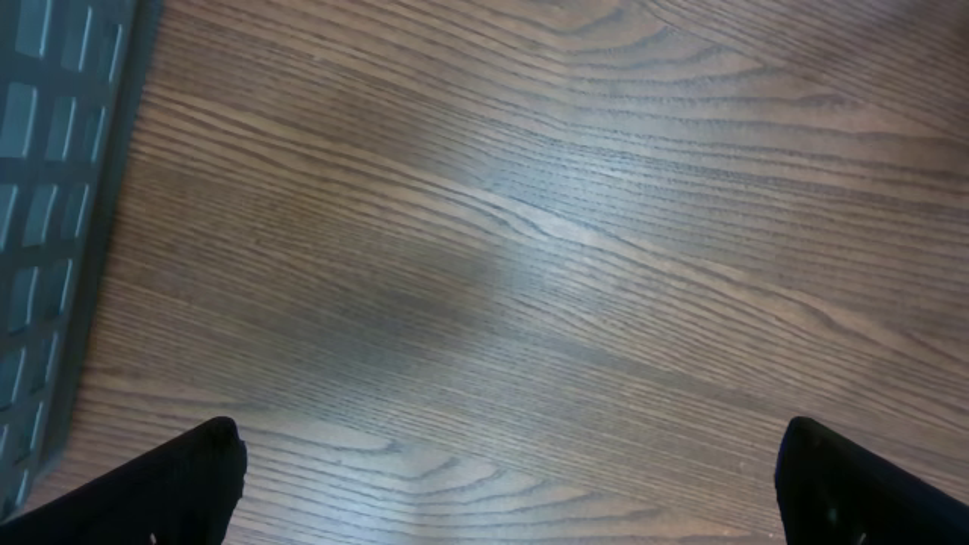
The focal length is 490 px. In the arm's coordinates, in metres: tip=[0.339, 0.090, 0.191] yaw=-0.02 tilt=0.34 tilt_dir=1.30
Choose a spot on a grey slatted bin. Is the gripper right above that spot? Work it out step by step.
Grey slatted bin: at (76, 43)
Spot straight below the gripper: (456, 289)
Offset right in the image ≈ -0.149 m
Offset up in the image ≈ 0.110 m
Image right, in the arm's axes = (cos(yaw), sin(yaw)) = (cos(-0.02), sin(-0.02)) = (1.000, -0.020)
Image up, in the arm's axes = (-sin(yaw), cos(yaw)) = (0.020, 1.000)
Move = offset right * image right + offset up * image up = -0.149 * (1.000, -0.020) + 0.110 * (0.020, 1.000) = (-0.147, 0.113) m
Target = tip + move = (0.339, 0.090) + (-0.147, 0.113) = (0.192, 0.203) m
Length of the move = sqrt((-0.147)^2 + 0.113^2) = 0.185 m
Lined up (within 0.02 m)? 0.185 >= 0.02, so no
